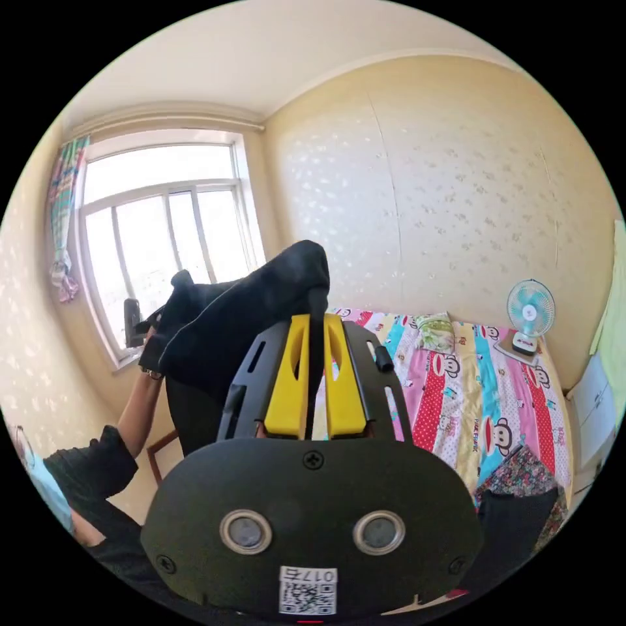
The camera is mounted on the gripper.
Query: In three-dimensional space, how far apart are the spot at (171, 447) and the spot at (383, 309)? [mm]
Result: 2220 millimetres
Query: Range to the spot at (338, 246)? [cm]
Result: 144.6 centimetres
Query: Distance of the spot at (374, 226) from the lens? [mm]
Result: 1189 millimetres
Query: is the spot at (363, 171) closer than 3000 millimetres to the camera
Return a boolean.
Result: true
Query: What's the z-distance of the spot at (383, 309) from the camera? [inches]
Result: 56.3 inches
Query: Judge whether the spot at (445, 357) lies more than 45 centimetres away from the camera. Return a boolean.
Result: true
